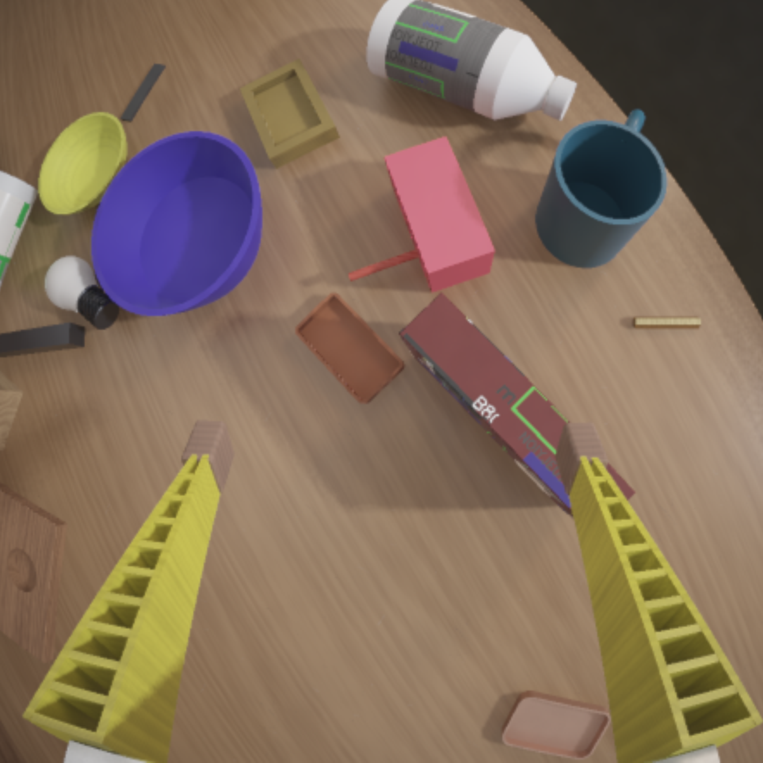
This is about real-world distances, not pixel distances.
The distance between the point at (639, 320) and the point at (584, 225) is 8.9 cm.
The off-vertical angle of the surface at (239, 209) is 90 degrees.
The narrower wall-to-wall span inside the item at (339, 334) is 3.4 cm.
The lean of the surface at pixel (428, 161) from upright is 90 degrees.
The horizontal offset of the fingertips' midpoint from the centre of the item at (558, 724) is 23.5 cm.
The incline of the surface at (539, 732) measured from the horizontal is 0 degrees.
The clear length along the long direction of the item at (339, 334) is 6.5 cm.
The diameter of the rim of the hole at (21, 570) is 4.0 cm.
